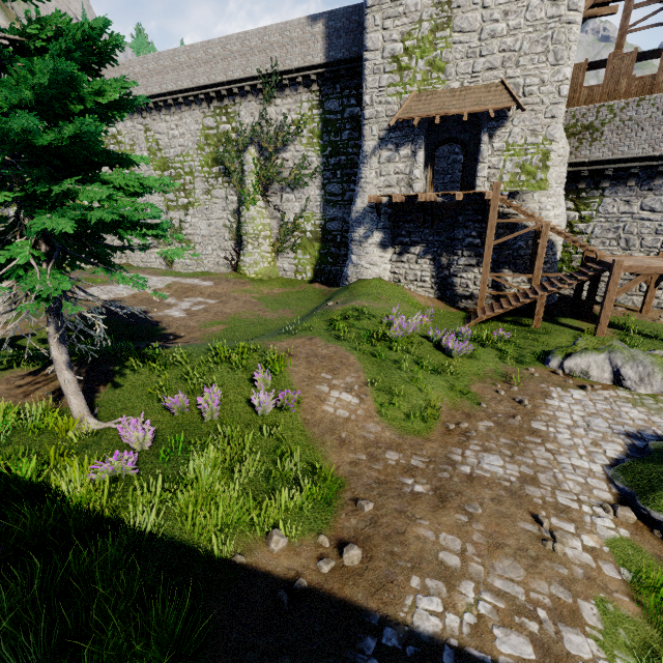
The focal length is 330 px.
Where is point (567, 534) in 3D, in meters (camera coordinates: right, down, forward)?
(3.99, 3.43, 5.62)

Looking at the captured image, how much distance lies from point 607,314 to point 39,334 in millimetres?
24558

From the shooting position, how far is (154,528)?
4594 mm

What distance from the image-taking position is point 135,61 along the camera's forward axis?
2527 cm

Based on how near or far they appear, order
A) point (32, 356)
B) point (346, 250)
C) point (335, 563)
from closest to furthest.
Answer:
point (335, 563), point (32, 356), point (346, 250)

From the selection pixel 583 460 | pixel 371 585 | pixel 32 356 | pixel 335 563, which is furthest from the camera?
pixel 32 356

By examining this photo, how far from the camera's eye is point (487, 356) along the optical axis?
498 inches

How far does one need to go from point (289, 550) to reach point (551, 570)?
3887 mm

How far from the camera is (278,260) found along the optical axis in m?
26.6

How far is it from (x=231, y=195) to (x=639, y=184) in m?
25.6

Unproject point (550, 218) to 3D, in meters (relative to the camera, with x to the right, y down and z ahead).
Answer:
(11.15, -5.77, 16.88)

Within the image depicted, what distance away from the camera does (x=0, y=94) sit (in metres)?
5.21

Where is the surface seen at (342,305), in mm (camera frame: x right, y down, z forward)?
(529, -1285, 16125)

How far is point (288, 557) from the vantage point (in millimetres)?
4746

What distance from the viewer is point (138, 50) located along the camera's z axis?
6869 centimetres

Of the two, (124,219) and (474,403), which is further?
(474,403)

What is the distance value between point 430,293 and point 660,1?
16606mm

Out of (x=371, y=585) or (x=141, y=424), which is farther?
(x=141, y=424)

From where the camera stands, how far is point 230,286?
77.2 feet

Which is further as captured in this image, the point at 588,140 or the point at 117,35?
the point at 588,140

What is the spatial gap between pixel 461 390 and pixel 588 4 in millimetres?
20858

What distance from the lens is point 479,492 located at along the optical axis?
6.36 m

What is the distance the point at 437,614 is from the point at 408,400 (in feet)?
18.0
